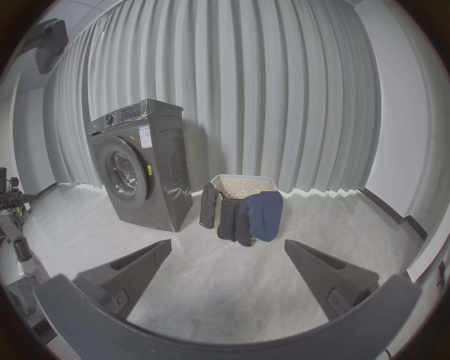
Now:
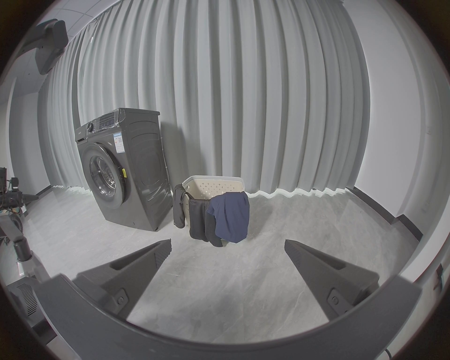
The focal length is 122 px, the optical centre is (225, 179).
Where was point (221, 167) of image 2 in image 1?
[242, 166]
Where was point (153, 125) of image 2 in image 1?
[177, 121]
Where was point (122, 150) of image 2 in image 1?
[149, 145]
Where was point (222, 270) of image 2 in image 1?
[254, 270]
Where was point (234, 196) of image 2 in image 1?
[270, 196]
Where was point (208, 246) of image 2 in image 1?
[236, 246]
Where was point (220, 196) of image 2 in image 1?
[256, 196]
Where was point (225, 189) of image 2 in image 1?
[252, 188]
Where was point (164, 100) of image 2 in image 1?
[186, 96]
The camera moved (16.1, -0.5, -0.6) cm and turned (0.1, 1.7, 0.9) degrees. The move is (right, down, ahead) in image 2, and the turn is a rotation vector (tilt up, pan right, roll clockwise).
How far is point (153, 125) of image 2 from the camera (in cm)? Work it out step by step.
In image 1: (177, 121)
Lens distortion: too large to triangulate
Depth by eye ≈ 76.2 cm
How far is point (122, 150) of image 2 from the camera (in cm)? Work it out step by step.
In image 1: (149, 145)
Lens distortion: too large to triangulate
Depth by eye ≈ 53.5 cm
